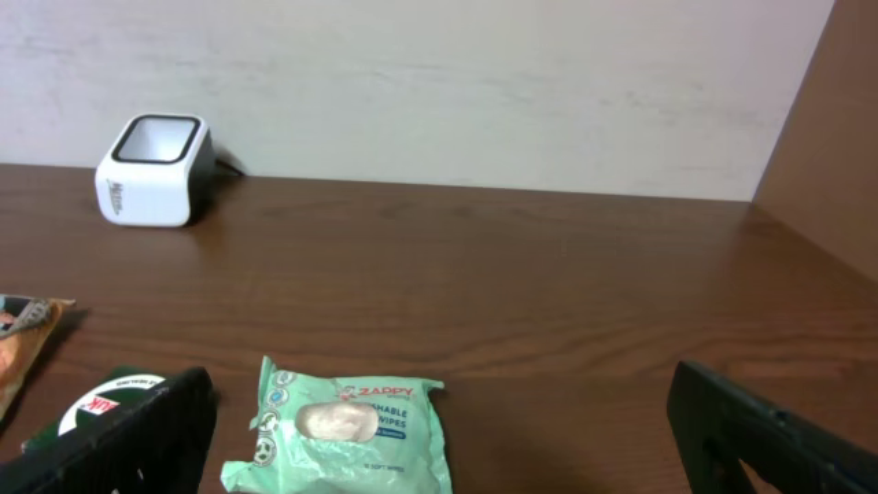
**Someone meant to say 'the left one' of the pale green wipes pack at (386,459) and the orange-printed packet at (29,314), as the camera sees them, but said 'the right one' by mistake. Which did they intend, the pale green wipes pack at (386,459) or the orange-printed packet at (29,314)?**
the orange-printed packet

**After a horizontal flip (left swapped with right), which half of the image would the orange-printed packet at (29,314) be in, right or left?**
right

**With y measured upward from the image's bottom edge, is the y of the orange-printed packet at (29,314) less than the y of the pale green wipes pack at (386,459)?**
no

